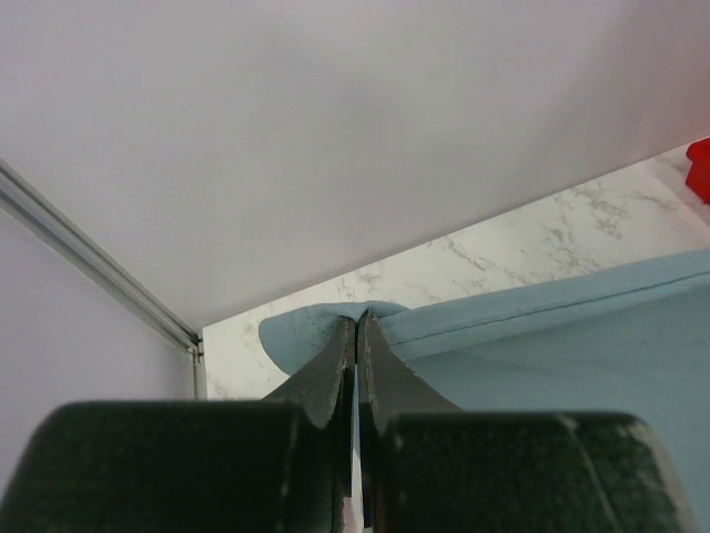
Nearer to camera: pixel (392, 22), or pixel (425, 313)? That's pixel (425, 313).
Find the distance between pixel (115, 67) and the camera. I need it in centimetres. 45.1 centimeters or so.
is the camera less than 30 centimeters away from pixel (415, 21)
(Y/N) N
If you stretched a string from pixel (415, 21) straight to pixel (392, 22), how long would it be (centimetres)? 2.9 centimeters or so.
Estimate the camera's range to pixel (509, 270). I need it in centimetres. 73.1 centimeters or so.
